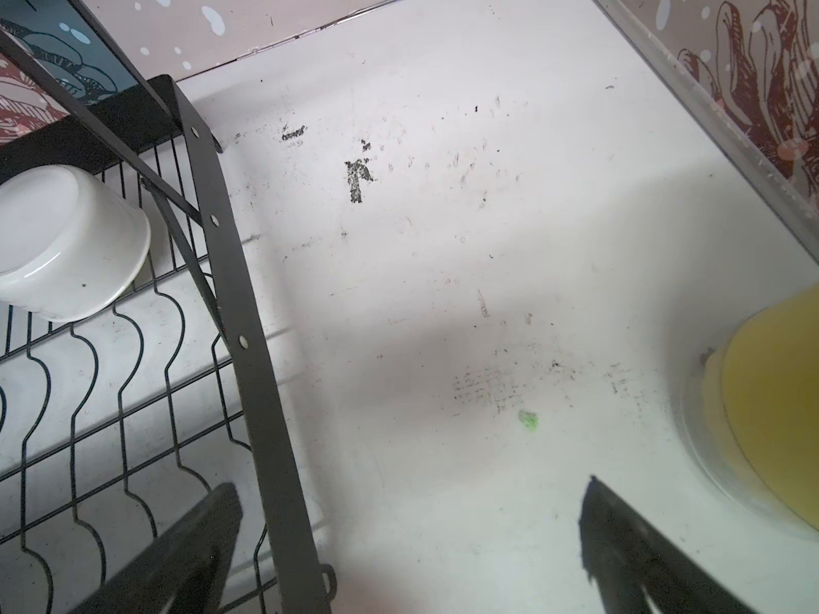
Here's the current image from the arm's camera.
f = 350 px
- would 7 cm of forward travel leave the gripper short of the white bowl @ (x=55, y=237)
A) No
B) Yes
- B
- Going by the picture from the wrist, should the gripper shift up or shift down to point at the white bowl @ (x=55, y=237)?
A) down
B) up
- B
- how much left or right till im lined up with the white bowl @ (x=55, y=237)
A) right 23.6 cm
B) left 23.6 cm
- B
